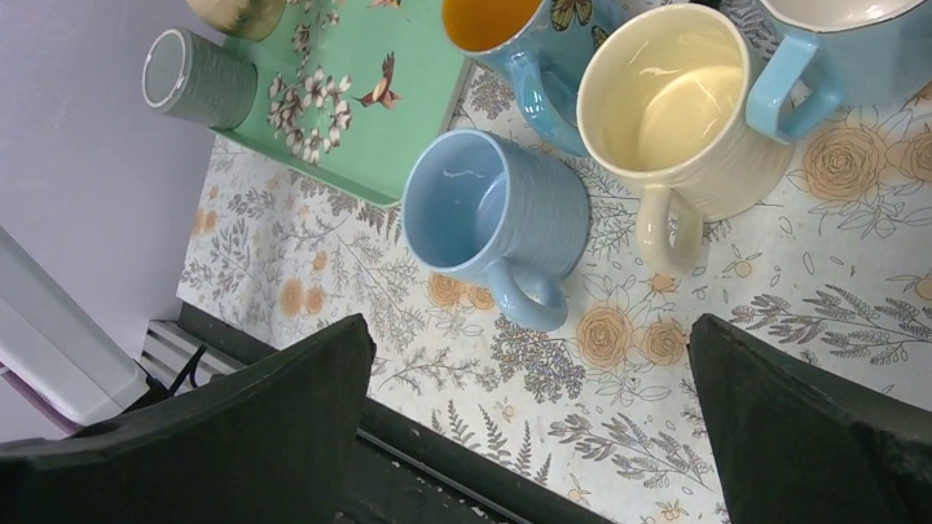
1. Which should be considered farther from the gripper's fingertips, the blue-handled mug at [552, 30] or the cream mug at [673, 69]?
the cream mug
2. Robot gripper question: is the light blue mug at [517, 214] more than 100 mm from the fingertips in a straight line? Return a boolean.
true
